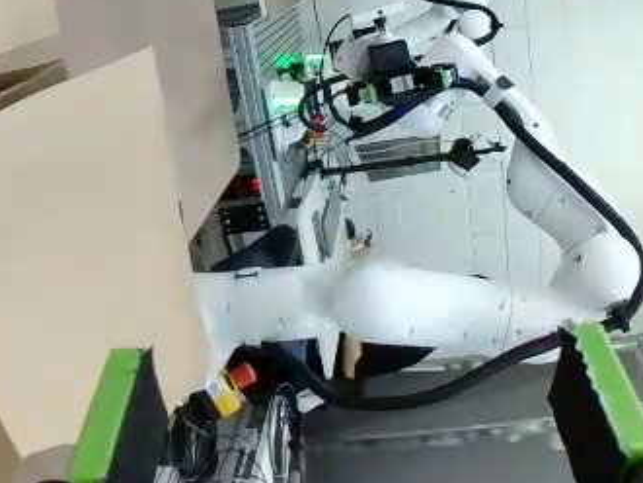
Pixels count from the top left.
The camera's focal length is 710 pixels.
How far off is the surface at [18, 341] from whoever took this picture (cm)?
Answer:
33.7 cm
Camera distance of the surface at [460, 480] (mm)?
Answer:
3277 mm
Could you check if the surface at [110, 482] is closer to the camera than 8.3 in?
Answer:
yep
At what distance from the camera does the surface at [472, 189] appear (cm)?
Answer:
358.2 cm
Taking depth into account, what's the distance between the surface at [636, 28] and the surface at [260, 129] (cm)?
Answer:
224.3 cm
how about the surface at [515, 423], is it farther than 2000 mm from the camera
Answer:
yep
